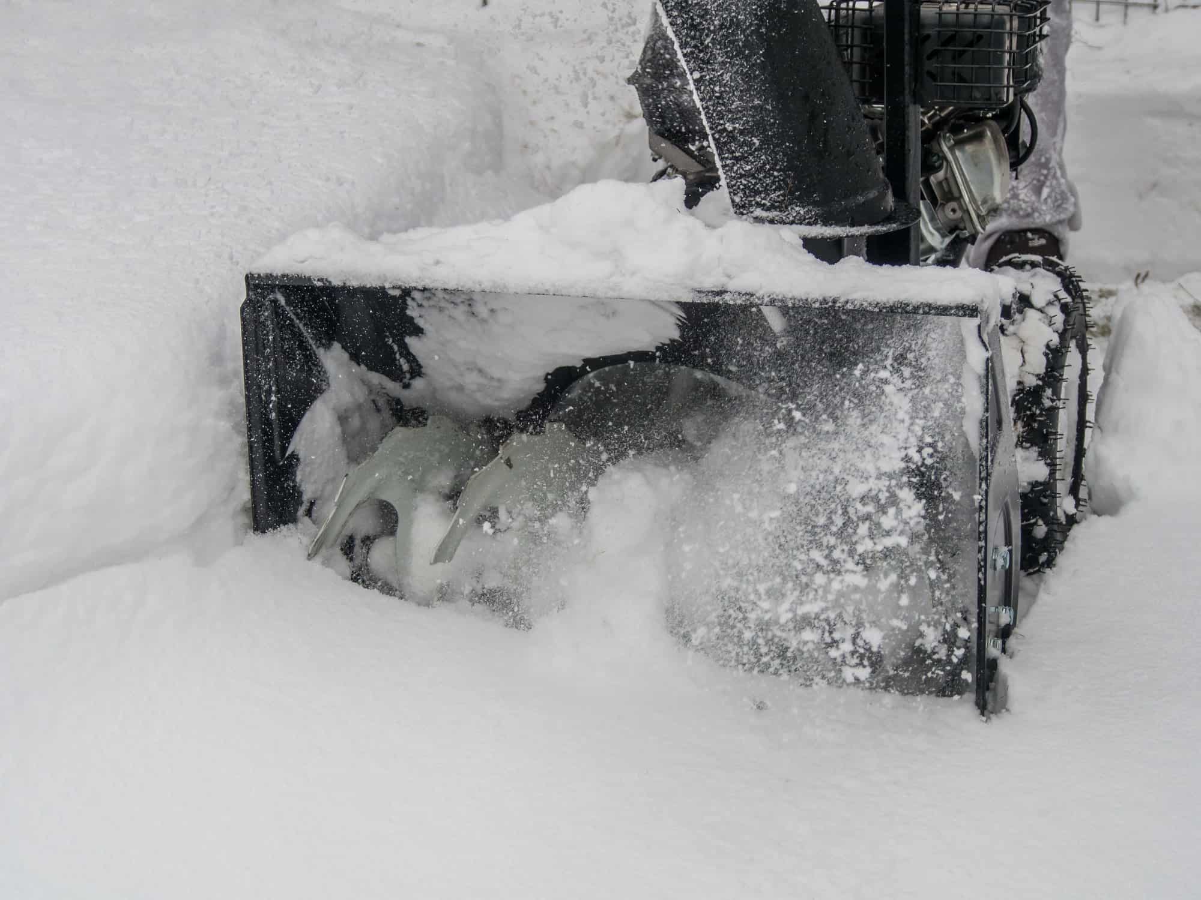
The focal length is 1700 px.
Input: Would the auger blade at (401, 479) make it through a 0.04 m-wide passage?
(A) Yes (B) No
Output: B
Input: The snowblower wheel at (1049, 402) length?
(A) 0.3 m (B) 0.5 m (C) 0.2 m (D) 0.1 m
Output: A
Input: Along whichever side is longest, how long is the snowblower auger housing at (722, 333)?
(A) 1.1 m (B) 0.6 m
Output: B
